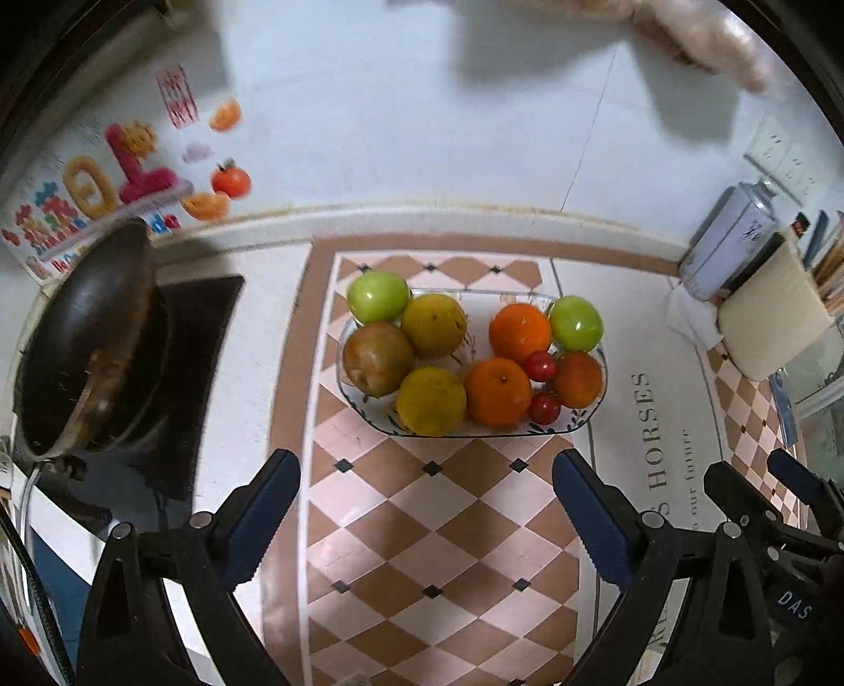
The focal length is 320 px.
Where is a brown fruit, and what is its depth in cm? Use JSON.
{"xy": [379, 358], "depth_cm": 27.0}
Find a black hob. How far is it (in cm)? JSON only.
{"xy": [162, 456], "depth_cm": 27.8}
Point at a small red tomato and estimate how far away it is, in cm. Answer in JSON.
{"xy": [543, 410], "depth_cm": 28.2}
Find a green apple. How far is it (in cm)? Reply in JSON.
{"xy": [575, 320], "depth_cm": 29.6}
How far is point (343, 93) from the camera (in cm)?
24.6
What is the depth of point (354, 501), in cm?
27.9
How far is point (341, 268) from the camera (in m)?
0.400
